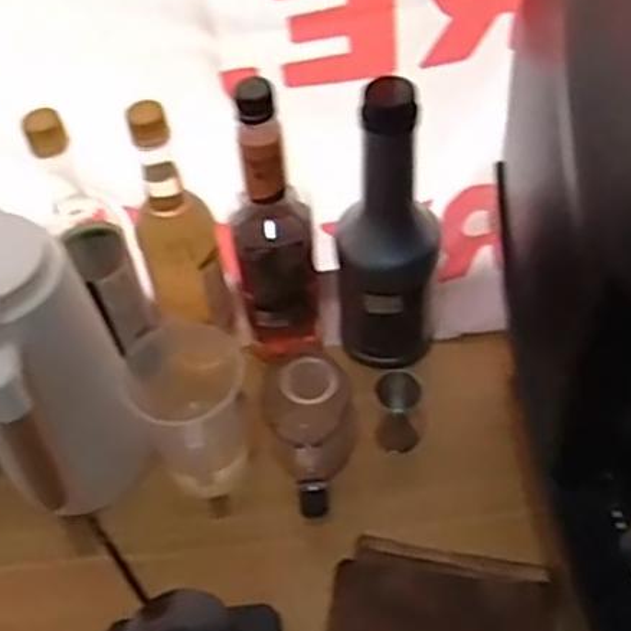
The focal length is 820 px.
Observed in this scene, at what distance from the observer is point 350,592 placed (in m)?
0.62

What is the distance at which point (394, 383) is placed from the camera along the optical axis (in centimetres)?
66.7

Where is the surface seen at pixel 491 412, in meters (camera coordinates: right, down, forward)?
(0.153, 0.085, 0.712)

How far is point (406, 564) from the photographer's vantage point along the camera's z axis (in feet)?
2.07

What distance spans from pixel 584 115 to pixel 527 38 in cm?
18.9

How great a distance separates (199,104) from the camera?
632 millimetres

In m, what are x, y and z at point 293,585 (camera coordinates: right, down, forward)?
(-0.018, 0.213, 0.641)

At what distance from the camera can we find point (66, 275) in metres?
0.57

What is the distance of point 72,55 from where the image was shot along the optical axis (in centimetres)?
60.8

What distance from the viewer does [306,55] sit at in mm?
588

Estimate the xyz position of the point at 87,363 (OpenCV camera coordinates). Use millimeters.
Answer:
(-171, 36, 609)

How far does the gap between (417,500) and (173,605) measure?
24.6 cm

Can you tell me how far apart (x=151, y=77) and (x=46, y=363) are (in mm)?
228

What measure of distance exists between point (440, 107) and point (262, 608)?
74.9 cm

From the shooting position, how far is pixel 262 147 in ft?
1.99

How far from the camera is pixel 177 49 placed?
1.914 feet
